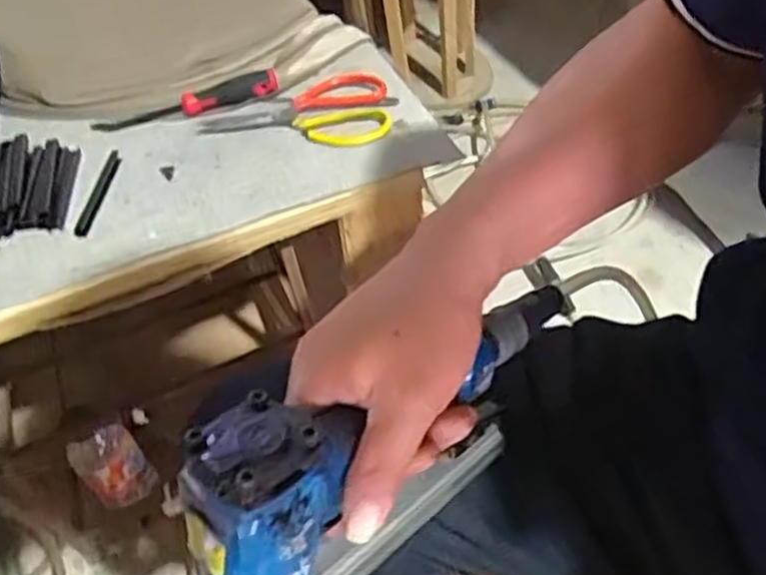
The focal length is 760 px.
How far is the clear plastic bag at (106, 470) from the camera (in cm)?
92.8
